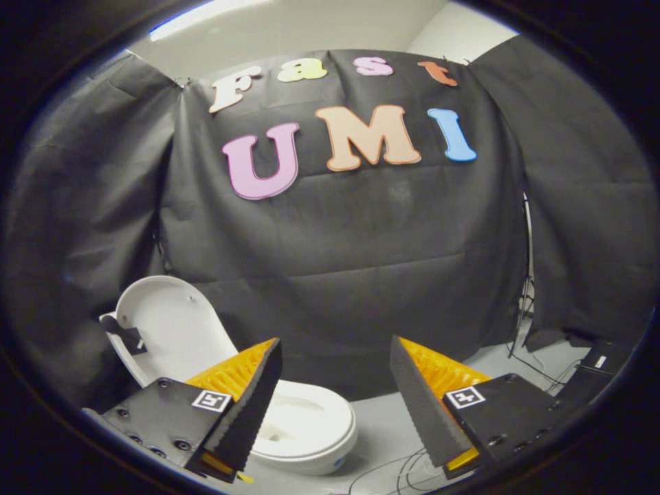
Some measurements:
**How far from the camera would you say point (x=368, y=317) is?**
Around 726 millimetres

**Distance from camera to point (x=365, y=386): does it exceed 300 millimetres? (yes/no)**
Yes

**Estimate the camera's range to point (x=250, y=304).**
Around 758 millimetres

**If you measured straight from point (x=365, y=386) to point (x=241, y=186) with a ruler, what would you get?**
Around 1012 millimetres

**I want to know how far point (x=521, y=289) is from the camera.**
Around 761 millimetres

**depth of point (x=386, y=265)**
Around 711 millimetres

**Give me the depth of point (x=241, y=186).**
Around 734 millimetres

